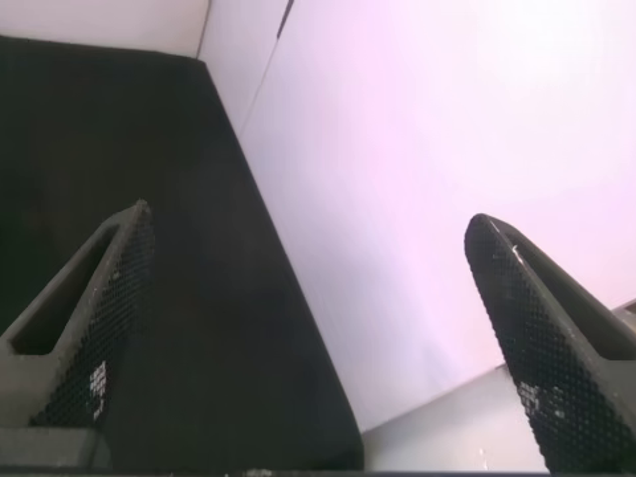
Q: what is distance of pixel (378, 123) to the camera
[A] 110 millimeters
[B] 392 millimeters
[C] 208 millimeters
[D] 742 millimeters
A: [B]
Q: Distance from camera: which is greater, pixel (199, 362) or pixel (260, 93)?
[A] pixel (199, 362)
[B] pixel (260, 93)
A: [B]
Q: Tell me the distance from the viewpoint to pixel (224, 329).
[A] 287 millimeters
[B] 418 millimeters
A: [B]
